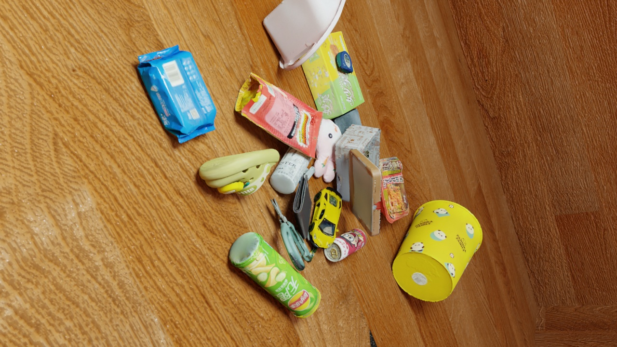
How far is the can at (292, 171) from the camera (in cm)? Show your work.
Edges: (302, 154), (278, 192)
True span parallel to the image plane ≈ 10.1 cm
Apparent span = √((302 - 278)² + (192 - 154)²) = 45 px
Focal length ≈ 440 px
Depth = focal length · true span / apparent span = 440 · 10.1 / 45 = 98.8 cm
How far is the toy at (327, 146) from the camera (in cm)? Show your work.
Edges: (332, 121), (323, 180)
True span parallel to the image plane ≈ 15.1 cm
Apparent span = √((332 - 323)² + (180 - 121)²) = 60 px
Depth = focal length · true span / apparent span = 440 · 15.1 / 60 = 110.7 cm
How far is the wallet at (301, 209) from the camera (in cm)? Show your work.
Edges: (307, 171), (306, 239)
True span parallel to the image plane ≈ 14.8 cm
Apparent span = √((307 - 306)² + (239 - 171)²) = 68 px
Depth = focal length · true span / apparent span = 440 · 14.8 / 68 = 95.8 cm
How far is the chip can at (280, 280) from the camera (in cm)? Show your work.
Edges: (235, 241), (317, 308)
True span parallel to the image plane ≈ 20.4 cm
Apparent span = √((317 - 235)² + (308 - 241)²) = 106 px
Depth = focal length · true span / apparent span = 440 · 20.4 / 106 = 84.7 cm
